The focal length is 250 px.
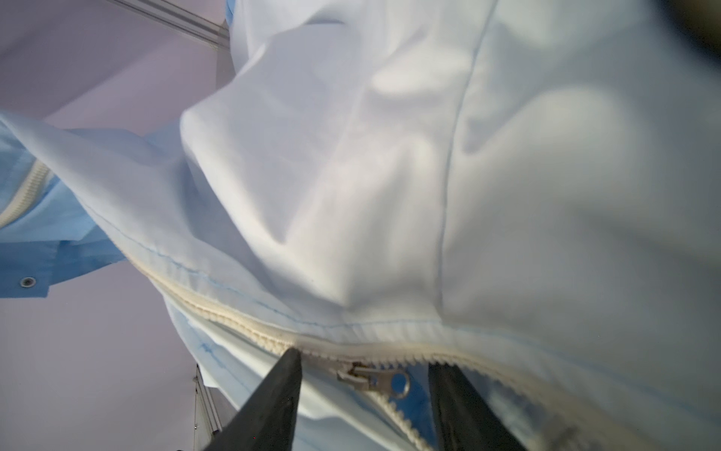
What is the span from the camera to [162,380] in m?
0.589

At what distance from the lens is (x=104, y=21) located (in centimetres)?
47.8

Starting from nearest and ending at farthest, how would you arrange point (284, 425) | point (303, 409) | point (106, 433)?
point (284, 425) → point (303, 409) → point (106, 433)

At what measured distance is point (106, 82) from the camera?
19.29 inches

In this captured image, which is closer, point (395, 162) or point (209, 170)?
point (395, 162)

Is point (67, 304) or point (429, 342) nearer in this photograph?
point (429, 342)

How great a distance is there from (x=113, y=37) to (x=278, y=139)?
0.646 m

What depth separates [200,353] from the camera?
13.6 cm

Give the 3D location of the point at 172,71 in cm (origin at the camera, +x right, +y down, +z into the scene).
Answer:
(-41.8, -29.8, 55.0)

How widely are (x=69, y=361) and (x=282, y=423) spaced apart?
710mm

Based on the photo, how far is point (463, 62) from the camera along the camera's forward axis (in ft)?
0.270

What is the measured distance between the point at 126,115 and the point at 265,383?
676 millimetres

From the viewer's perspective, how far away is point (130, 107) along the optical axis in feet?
1.693

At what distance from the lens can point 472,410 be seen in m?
0.061

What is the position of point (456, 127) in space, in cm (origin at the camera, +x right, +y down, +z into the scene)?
(3.0, -2.7, 8.2)

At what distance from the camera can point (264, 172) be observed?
11.1cm

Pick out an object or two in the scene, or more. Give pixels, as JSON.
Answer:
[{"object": "zipper slider", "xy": [374, 379]}]
